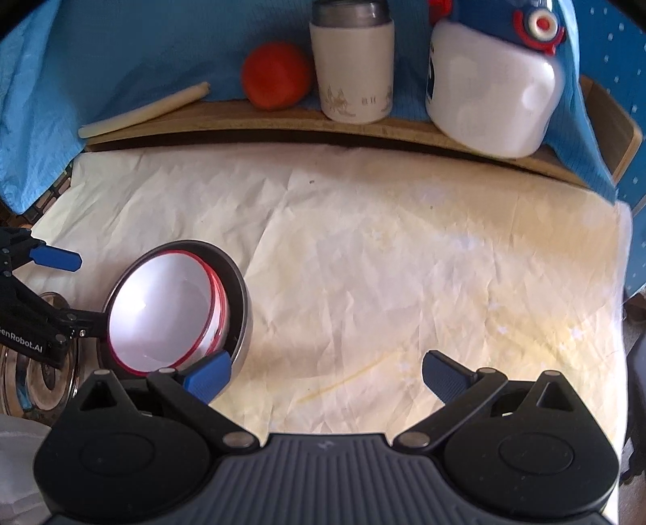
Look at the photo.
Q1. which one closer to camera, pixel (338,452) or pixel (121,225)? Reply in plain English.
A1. Should be pixel (338,452).

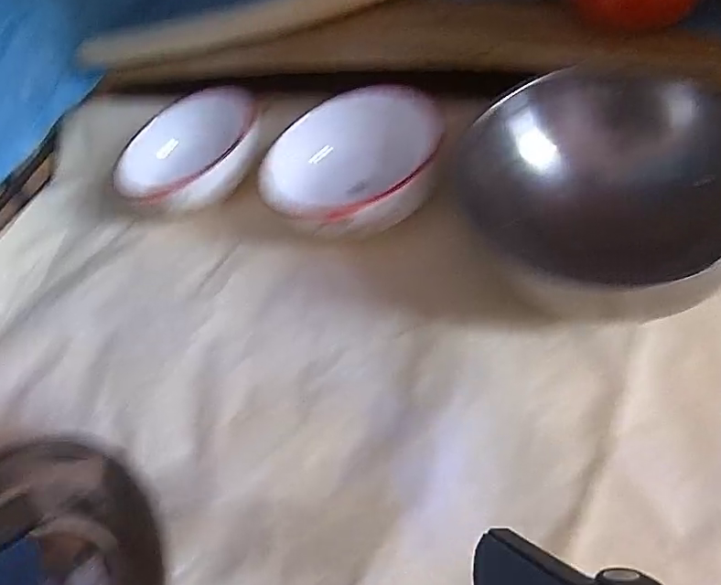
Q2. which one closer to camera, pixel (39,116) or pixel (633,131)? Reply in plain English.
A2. Should be pixel (633,131).

